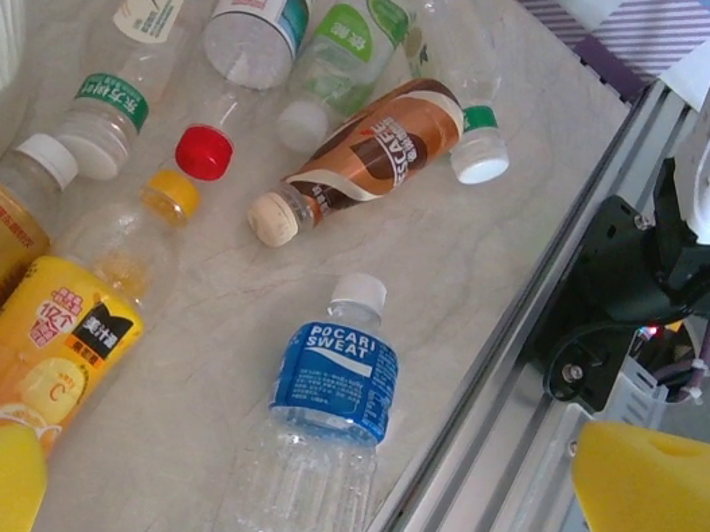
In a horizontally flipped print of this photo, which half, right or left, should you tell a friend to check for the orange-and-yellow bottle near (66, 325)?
Right.
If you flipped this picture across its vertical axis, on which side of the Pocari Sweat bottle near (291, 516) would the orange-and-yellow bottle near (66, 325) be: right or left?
Right.
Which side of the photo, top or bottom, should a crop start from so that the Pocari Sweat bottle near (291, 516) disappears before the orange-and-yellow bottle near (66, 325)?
Bottom.
